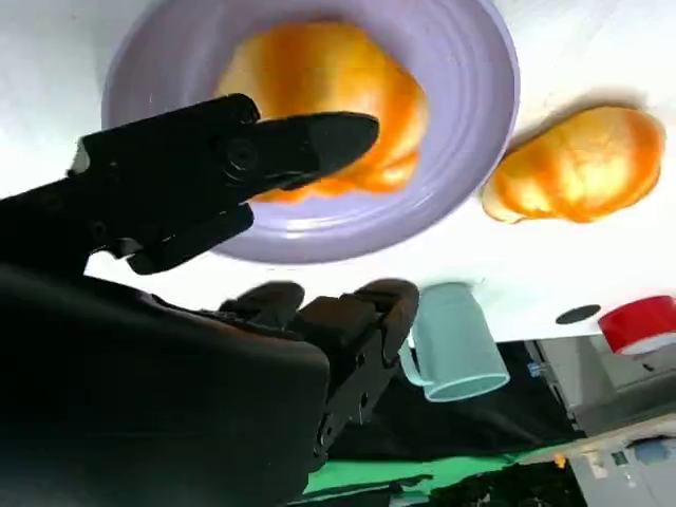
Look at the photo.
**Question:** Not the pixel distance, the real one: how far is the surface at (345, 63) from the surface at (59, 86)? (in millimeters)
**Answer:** About 128 mm

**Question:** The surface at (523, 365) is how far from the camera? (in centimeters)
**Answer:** About 104.0 cm

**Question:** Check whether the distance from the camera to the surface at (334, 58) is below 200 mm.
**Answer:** Yes

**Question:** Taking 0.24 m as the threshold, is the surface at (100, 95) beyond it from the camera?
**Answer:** No

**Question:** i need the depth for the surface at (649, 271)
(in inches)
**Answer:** About 18.8 in

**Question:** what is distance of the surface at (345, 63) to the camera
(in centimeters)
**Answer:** About 15.8 cm

